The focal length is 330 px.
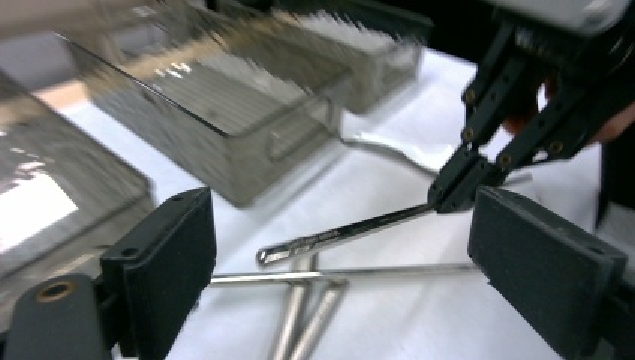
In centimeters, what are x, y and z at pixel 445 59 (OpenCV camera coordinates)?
(20.8, -19.6, 52.5)

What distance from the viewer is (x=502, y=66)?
17.2 cm

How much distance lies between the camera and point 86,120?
1.128ft

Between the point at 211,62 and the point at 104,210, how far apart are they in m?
0.260

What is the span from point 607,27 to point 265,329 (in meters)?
0.227

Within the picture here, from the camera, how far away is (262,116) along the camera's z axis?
37.1cm

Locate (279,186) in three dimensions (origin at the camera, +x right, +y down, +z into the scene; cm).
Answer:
(-3.5, 0.6, 29.5)

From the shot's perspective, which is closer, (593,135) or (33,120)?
(593,135)

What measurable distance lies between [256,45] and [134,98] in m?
0.149

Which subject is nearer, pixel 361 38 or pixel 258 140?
pixel 258 140

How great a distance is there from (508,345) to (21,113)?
448 mm

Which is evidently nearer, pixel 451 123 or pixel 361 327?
pixel 361 327

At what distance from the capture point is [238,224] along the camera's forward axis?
26.2 centimetres

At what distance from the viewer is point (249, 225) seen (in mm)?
262

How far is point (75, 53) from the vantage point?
12.58 inches

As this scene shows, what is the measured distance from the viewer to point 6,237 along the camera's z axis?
235 millimetres

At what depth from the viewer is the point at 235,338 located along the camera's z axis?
200mm
